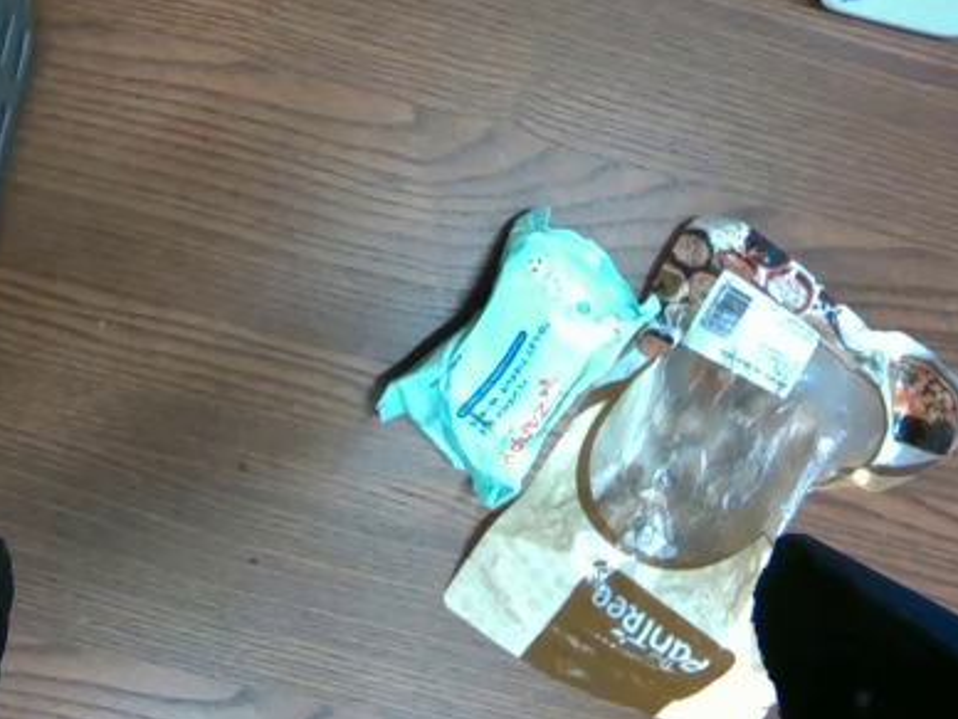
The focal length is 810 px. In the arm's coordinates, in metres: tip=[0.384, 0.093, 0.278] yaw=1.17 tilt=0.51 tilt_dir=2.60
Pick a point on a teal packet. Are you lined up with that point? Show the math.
Teal packet: pixel (485, 394)
Going straight down, the gripper lands at: (326, 384)
Gap right in the image ~ 0.069 m
Gap up in the image ~ -0.001 m
Image right, in the arm's axes = (cos(yaw), sin(yaw)) = (cos(1.17), sin(1.17)) = (0.390, 0.921)
Image up, in the arm's axes = (-sin(yaw), cos(yaw)) = (-0.921, 0.390)
Move = gap right * image right + gap up * image up = 0.069 * (0.390, 0.921) + (-0.001) * (-0.921, 0.390) = (0.028, 0.063) m
New position = tip + move = (0.384, 0.093) + (0.028, 0.063) = (0.412, 0.156) m
Length of the move = sqrt(0.028**2 + 0.063**2) = 0.069 m
Lined up (within 0.02 m)? 0.069 >= 0.02, so no
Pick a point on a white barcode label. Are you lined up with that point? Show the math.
White barcode label: pixel (749, 334)
Going straight down, the gripper lands at: (326, 384)
Gap right in the image ~ 0.190 m
Gap up in the image ~ 0.026 m
Image right, in the arm's axes = (cos(yaw), sin(yaw)) = (cos(1.17), sin(1.17)) = (0.390, 0.921)
Image up, in the arm's axes = (-sin(yaw), cos(yaw)) = (-0.921, 0.390)
Move = gap right * image right + gap up * image up = 0.190 * (0.390, 0.921) + 0.026 * (-0.921, 0.390) = (0.050, 0.185) m
New position = tip + move = (0.384, 0.093) + (0.050, 0.185) = (0.434, 0.278) m
Length of the move = sqrt(0.050**2 + 0.185**2) = 0.192 m
Lined up (within 0.02 m)? 0.192 >= 0.02, so no
